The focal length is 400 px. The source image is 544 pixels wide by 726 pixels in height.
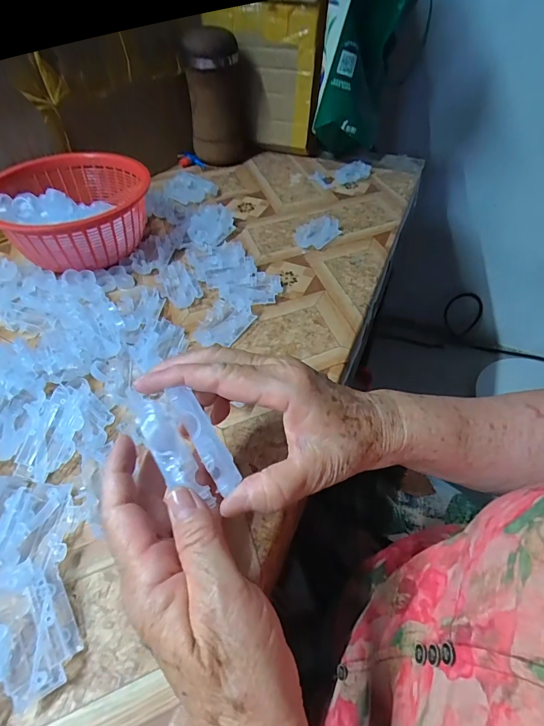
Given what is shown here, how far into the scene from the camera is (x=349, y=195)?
2.168ft

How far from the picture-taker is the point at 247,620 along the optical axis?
165 millimetres

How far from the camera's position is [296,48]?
0.709 meters

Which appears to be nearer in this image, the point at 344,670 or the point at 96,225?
the point at 344,670

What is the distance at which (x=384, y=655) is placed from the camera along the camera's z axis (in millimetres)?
274

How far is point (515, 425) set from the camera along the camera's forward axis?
283mm

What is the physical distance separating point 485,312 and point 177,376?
1542mm

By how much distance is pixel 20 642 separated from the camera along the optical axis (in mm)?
227

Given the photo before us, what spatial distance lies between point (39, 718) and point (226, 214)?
0.526 meters

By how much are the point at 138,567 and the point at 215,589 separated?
0.040 meters

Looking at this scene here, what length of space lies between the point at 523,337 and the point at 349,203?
1.203m

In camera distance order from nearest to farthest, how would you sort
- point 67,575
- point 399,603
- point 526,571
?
point 526,571 < point 67,575 < point 399,603

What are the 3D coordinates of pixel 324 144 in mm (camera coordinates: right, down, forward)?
(101, -420, 766)

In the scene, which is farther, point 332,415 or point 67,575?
point 67,575

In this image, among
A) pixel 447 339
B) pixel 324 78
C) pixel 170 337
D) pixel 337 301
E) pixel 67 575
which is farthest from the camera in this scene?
pixel 447 339

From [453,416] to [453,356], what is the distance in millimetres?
1408

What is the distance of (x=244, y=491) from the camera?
206 mm

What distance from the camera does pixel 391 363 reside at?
5.094ft

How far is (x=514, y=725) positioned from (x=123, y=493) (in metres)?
0.205

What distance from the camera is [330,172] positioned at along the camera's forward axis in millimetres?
720

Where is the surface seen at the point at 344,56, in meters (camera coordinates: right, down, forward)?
(0.123, -0.518, 0.673)

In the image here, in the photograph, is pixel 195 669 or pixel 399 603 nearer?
pixel 195 669

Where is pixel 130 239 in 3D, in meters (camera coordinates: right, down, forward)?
(-0.172, -0.149, 0.483)
